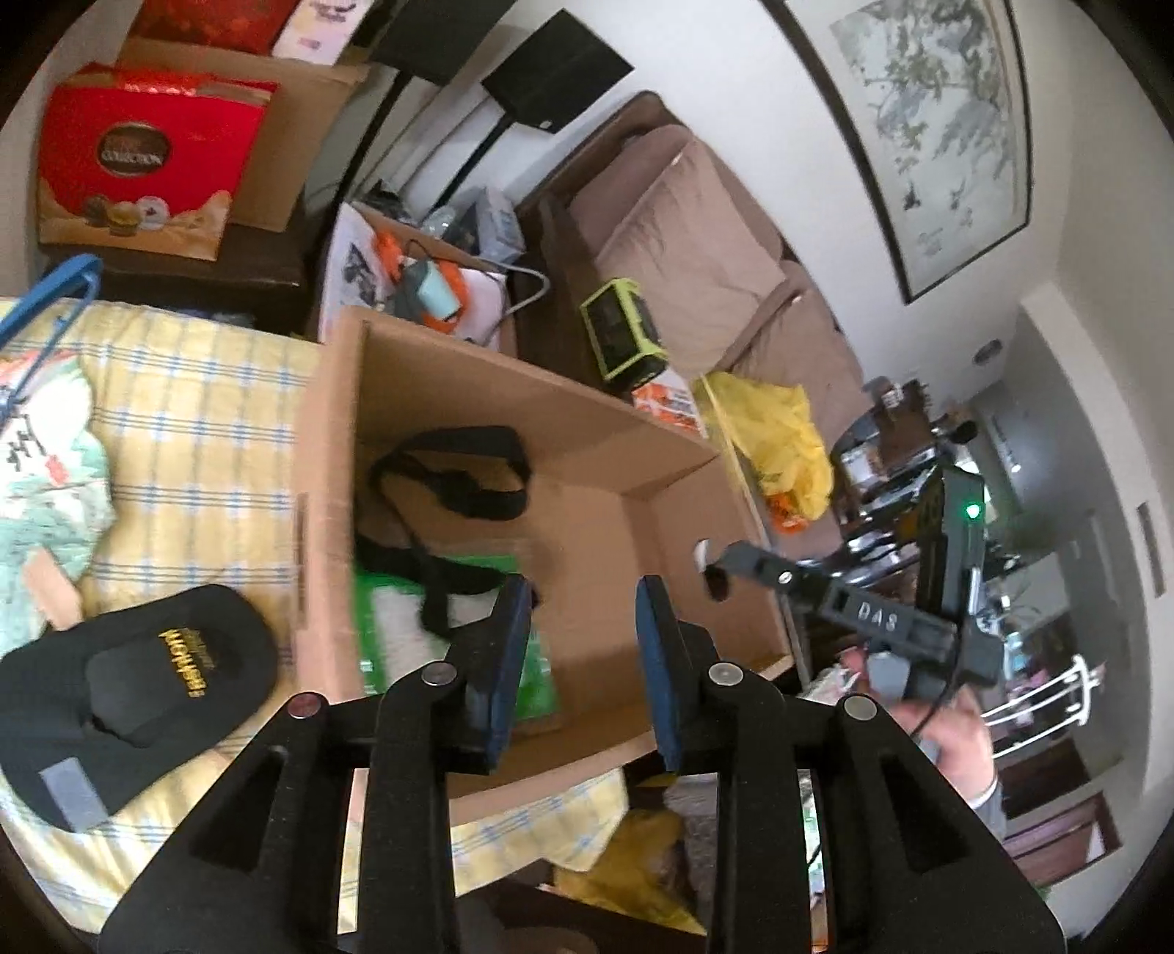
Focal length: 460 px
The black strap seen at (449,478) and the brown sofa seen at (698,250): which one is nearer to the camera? The black strap is nearer the lens.
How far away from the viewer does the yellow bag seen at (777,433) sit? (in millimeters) Maybe 1097 millimeters.
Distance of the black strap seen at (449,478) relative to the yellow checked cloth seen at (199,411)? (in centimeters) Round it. Around 19 centimeters, point to point.
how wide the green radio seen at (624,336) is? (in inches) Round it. 4 inches, roughly.
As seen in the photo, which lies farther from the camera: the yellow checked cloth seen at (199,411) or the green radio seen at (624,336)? The more distant is the green radio.
